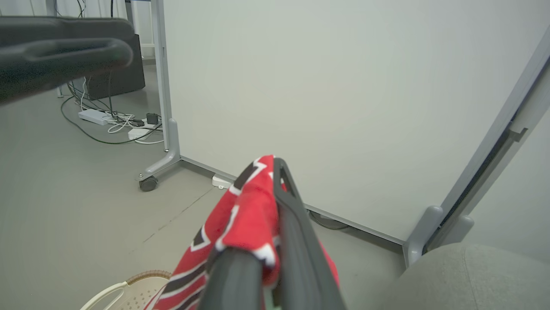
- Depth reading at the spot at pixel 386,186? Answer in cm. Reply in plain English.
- The estimated depth of the spot at pixel 386,186 from the camera is 61.1 cm.
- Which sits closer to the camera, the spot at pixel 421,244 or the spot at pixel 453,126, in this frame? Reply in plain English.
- Measured from the camera, the closer of the spot at pixel 421,244 and the spot at pixel 453,126 is the spot at pixel 453,126.
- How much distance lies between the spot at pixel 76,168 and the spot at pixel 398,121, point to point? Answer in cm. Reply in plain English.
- The Euclidean distance from the spot at pixel 76,168 to the spot at pixel 398,121 measures 121.7 cm.
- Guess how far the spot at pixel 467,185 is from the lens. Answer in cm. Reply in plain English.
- In this image, the depth of the spot at pixel 467,185 is roughly 52.7 cm.
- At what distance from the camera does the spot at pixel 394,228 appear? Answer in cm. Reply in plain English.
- Looking through the camera, the spot at pixel 394,228 is about 65.6 cm away.
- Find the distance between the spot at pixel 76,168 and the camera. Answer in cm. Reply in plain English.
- The spot at pixel 76,168 sits 87.0 cm from the camera.
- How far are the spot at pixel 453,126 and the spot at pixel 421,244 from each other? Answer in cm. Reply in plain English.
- distance from the spot at pixel 453,126 to the spot at pixel 421,244 is roughly 37.8 cm
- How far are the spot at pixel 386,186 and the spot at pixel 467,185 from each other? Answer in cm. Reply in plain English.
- distance from the spot at pixel 386,186 to the spot at pixel 467,185 is roughly 19.3 cm
